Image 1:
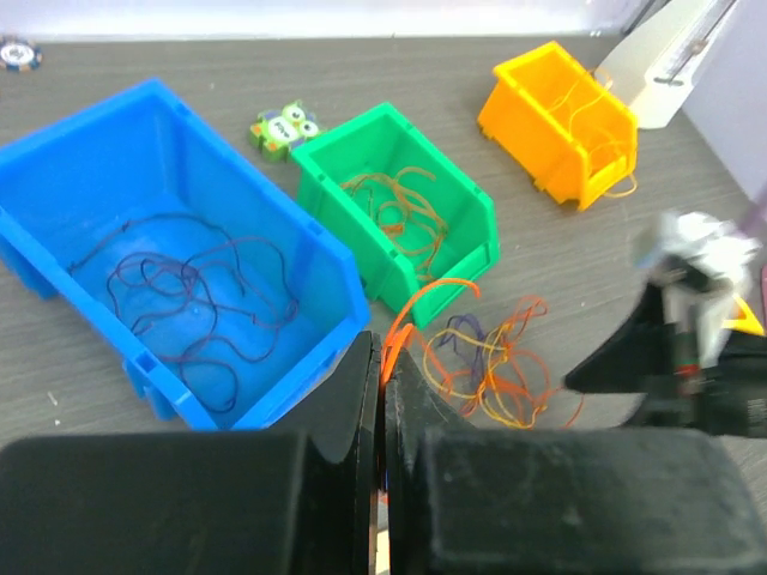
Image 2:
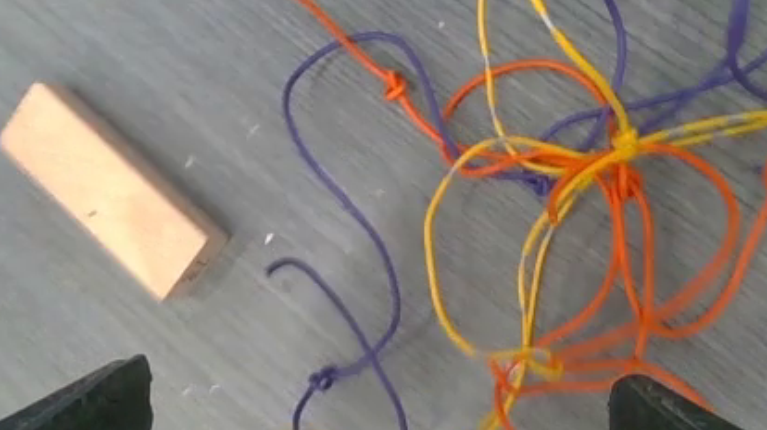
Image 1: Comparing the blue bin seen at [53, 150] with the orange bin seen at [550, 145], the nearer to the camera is the blue bin.
